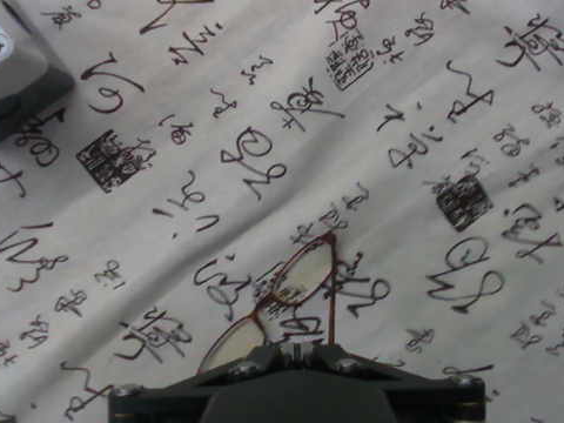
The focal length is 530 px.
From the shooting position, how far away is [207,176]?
1.125ft

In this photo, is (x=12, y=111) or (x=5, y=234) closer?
(x=12, y=111)

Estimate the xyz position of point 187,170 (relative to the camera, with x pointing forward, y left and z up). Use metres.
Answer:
(0.343, 0.060, 0.026)

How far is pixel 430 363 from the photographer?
0.35 m

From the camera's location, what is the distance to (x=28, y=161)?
340 millimetres

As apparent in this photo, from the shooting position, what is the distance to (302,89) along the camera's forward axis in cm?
34.0

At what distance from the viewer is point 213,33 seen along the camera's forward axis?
34.0cm

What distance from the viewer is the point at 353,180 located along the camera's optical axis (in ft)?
1.13

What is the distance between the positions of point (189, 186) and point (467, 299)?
0.648 feet

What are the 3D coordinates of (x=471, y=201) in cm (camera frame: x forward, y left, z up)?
(34.8, -12.6, 0.7)

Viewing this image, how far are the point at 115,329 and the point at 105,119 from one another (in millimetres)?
133

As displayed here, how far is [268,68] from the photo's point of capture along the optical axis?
0.34 m

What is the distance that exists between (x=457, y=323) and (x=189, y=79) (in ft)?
0.78

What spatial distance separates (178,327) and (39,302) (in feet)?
0.29

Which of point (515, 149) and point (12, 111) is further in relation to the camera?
point (515, 149)

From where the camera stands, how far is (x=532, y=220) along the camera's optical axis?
1.150 ft

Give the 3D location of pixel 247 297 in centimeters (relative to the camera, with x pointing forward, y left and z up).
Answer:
(34.8, 2.2, -5.6)

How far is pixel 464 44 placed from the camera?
34.4 cm

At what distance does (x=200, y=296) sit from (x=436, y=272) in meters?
0.16

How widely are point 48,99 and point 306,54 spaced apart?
16.0cm

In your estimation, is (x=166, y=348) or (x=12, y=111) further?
(x=166, y=348)
